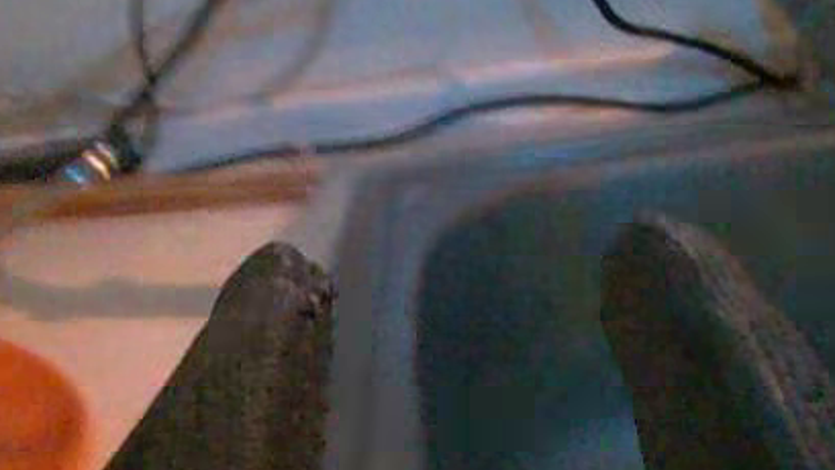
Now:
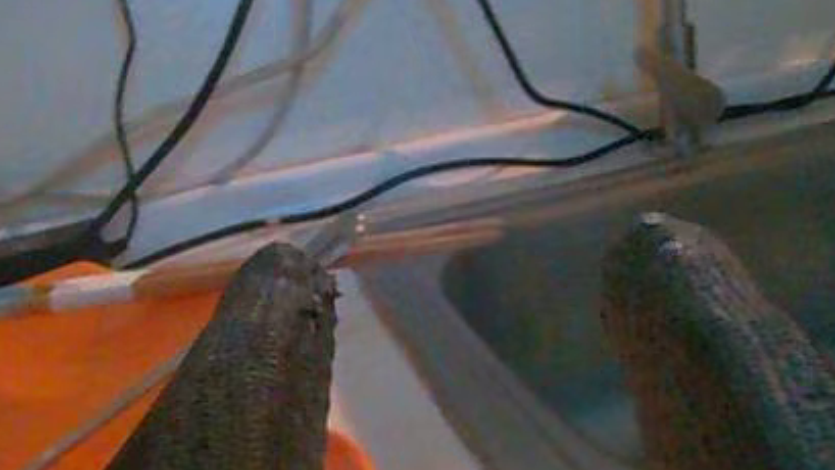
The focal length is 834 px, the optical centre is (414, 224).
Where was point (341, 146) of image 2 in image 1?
[393, 69]
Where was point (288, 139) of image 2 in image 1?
[331, 58]
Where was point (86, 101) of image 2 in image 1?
[107, 2]
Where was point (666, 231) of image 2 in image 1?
on the gripper
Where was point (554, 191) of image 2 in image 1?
[630, 141]
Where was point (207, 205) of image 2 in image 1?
[236, 126]
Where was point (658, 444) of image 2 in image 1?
on the gripper
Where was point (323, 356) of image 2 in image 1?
on the gripper
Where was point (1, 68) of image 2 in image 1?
out of view
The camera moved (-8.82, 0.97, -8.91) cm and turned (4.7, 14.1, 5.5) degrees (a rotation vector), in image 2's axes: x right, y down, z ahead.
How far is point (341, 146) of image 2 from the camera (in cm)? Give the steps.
Match in image 1: (393, 69)
Lens distortion: small
Corrected for the turn = (393, 69) rotated by (-4.7, -14.1, -5.5) degrees = (172, 147)
Disparity in x = 172 - 341 = -169 px
Pixels from centre = 172 - 414 = -242 px
Depth = (focal length * move right - pixels from centre * move ahead) / disparity = (834 * (-8.82) - (-242) * (-8.91)) / (-169) = (-7355.88 - 2156.22) / (-169) = -9512.1 / (-169) = 56.3 cm
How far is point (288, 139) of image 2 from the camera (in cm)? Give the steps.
Match in image 1: (331, 58)
Lens distortion: small
Corrected for the turn = (331, 58) rotated by (-4.7, -14.1, -5.5) degrees = (103, 140)
Disparity in x = 103 - 288 = -185 px
Pixels from centre = 103 - 414 = -311 px
Depth = (focal length * move right - pixels from centre * move ahead) / disparity = (834 * (-8.82) - (-311) * (-8.91)) / (-185) = (-7355.88 - 2771.01) / (-185) = -10126.89 / (-185) = 54.7 cm
